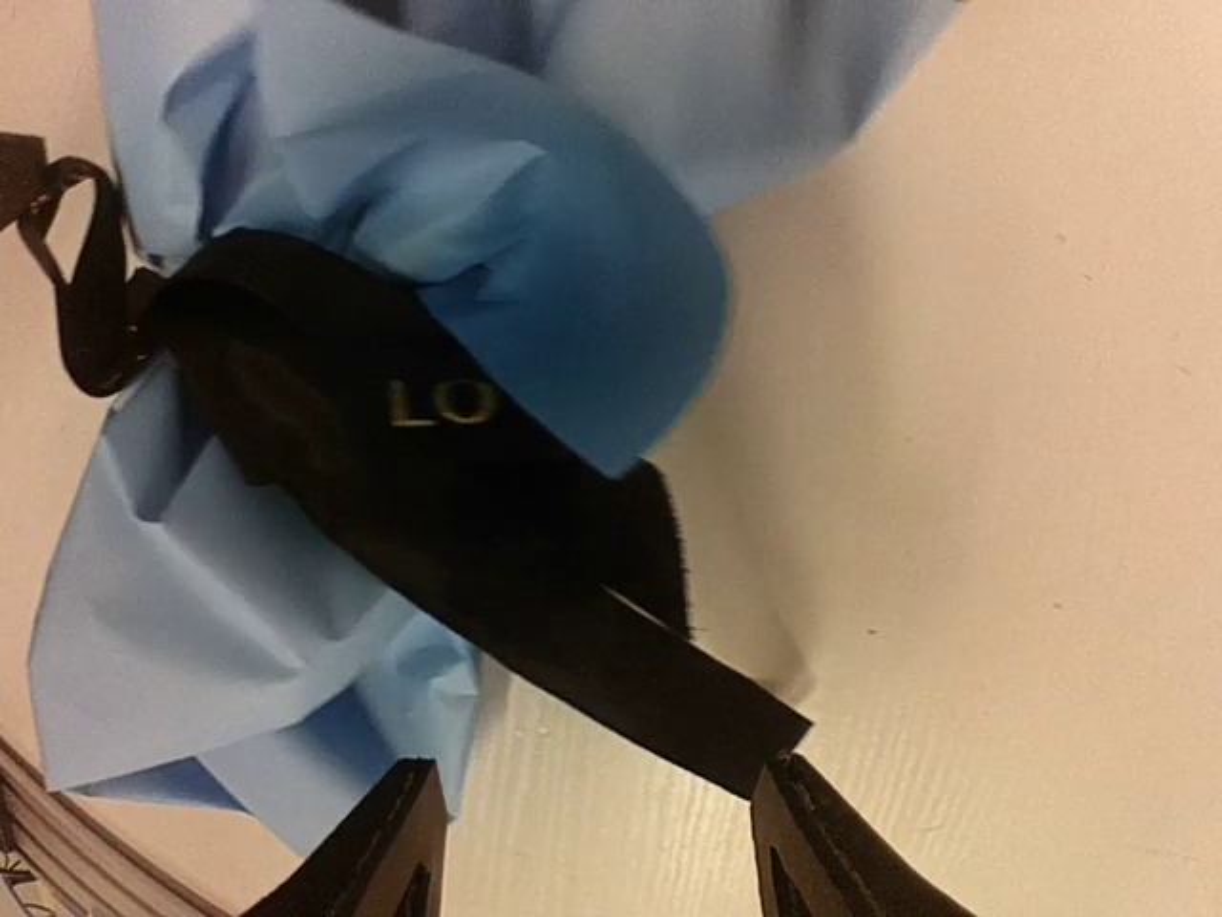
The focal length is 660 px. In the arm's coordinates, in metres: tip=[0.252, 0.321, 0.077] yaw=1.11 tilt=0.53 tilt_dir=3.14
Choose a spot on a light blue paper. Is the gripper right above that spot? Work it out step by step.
Light blue paper: pixel (524, 157)
Spot straight below the gripper: (645, 724)
Error right in the picture ≈ -0.016 m
Error up in the picture ≈ 0.102 m
Picture right, in the arm's axes = (cos(yaw), sin(yaw)) = (cos(1.11), sin(1.11)) = (0.445, 0.896)
Picture up, in the arm's axes = (-sin(yaw), cos(yaw)) = (-0.896, 0.445)
Move = error right * picture right + error up * picture up = -0.016 * (0.445, 0.896) + 0.102 * (-0.896, 0.445) = (-0.099, 0.031) m
Goal = tip + move = (0.252, 0.321) + (-0.099, 0.031) = (0.153, 0.352) m
Length of the move = sqrt((-0.099)^2 + 0.031^2) = 0.104 m
Lined up (within 0.02 m)? 0.104 >= 0.02, so no
